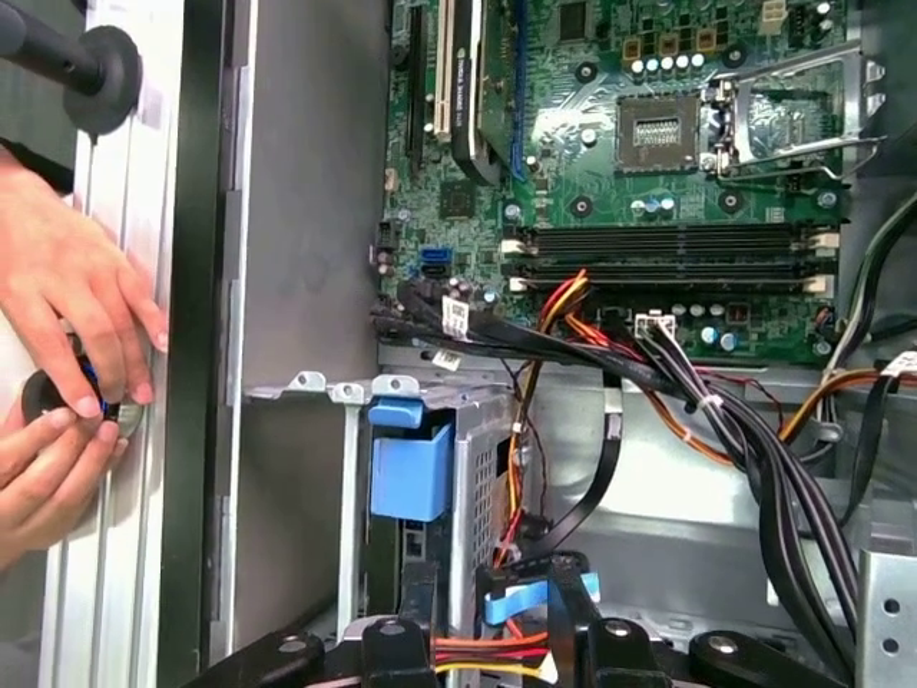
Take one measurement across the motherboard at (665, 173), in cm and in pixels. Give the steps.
Real size ≈ 24.4 cm
Opposite edges: (387, 155), (844, 186)
Size in the image = √((844 - 387)² + (186 - 155)²) = 458 px
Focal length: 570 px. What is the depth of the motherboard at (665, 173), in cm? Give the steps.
Distance = focal length · real size / size in the image = 570 · 24.4 / 458 = 30.4 cm
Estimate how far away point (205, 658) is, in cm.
19.8
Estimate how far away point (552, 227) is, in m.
0.316
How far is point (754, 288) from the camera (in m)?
0.276
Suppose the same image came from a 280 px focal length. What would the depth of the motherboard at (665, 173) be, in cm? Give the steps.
Distance = focal length · real size / size in the image = 280 · 24.4 / 458 = 14.9 cm
